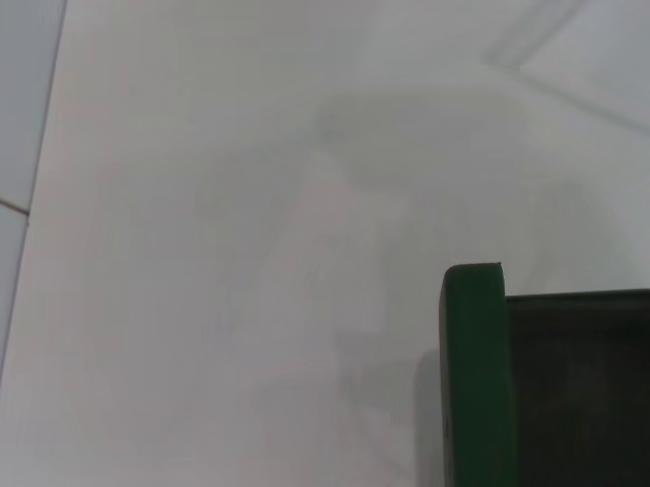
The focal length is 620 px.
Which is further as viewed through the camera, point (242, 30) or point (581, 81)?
point (242, 30)

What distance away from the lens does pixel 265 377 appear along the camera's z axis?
0.32m

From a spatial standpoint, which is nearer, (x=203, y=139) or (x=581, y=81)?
(x=581, y=81)

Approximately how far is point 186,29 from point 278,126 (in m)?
0.11

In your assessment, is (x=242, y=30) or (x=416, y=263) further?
(x=242, y=30)

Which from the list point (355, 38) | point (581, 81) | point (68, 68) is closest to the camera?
point (581, 81)

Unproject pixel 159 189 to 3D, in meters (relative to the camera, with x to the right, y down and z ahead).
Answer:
(-0.099, -0.036, 0.388)

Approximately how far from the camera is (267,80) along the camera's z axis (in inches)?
15.09

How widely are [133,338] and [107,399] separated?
0.04m

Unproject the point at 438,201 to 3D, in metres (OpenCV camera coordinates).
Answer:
(0.061, -0.023, 0.315)

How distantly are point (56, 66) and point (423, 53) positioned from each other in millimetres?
275

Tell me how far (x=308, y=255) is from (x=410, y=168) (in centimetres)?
7.1

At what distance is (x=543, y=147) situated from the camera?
11.94 inches

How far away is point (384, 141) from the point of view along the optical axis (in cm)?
33.8

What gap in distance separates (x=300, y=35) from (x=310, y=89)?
1.63 inches

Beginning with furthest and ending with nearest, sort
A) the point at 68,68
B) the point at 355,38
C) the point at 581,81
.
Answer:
the point at 68,68 → the point at 355,38 → the point at 581,81

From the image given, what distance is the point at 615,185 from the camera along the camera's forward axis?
285 mm

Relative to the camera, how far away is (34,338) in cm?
38.5

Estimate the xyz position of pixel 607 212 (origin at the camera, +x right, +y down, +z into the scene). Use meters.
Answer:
(0.131, -0.016, 0.283)

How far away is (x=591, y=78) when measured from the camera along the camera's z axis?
1.003ft

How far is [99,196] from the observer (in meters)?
0.40

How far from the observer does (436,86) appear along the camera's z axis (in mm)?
336

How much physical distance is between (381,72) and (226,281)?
14.8cm
